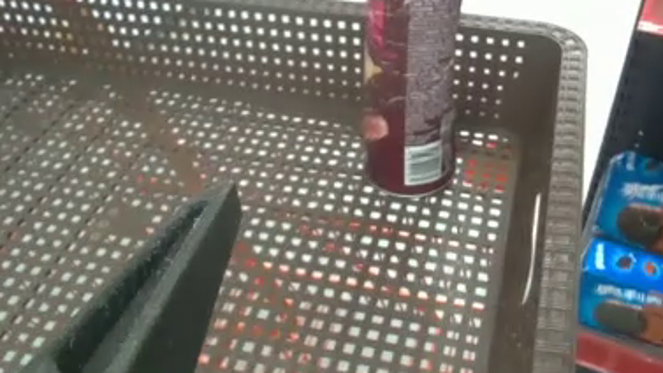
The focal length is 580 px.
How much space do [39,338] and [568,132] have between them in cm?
32.3

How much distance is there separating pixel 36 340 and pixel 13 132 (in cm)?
20.6

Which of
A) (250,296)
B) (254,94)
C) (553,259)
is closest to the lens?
(553,259)

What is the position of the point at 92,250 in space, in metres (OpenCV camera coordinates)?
(-0.151, 0.042, 0.390)

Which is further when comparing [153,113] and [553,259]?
[153,113]

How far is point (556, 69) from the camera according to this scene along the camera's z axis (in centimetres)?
38.4

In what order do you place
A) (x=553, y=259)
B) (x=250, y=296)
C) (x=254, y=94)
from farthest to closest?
(x=254, y=94) > (x=250, y=296) > (x=553, y=259)

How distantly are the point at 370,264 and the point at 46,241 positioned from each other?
0.695 feet

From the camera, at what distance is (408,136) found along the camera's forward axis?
352 millimetres

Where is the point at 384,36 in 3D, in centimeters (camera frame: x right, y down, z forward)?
(2.9, -7.9, 31.0)

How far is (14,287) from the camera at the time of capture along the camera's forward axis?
376 millimetres

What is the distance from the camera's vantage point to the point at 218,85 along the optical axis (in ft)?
1.62

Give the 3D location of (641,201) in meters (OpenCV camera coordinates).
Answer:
(0.370, 0.016, 0.643)

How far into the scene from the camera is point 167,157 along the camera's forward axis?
1.473ft

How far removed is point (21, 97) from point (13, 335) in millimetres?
241

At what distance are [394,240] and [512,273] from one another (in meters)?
0.08

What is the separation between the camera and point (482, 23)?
40.5 cm

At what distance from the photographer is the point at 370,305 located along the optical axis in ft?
1.10

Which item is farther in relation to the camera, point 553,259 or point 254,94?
point 254,94

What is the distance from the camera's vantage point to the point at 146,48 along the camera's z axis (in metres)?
0.50

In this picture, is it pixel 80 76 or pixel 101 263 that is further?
pixel 80 76

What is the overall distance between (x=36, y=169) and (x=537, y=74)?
14.51 inches

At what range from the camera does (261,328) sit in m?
0.34
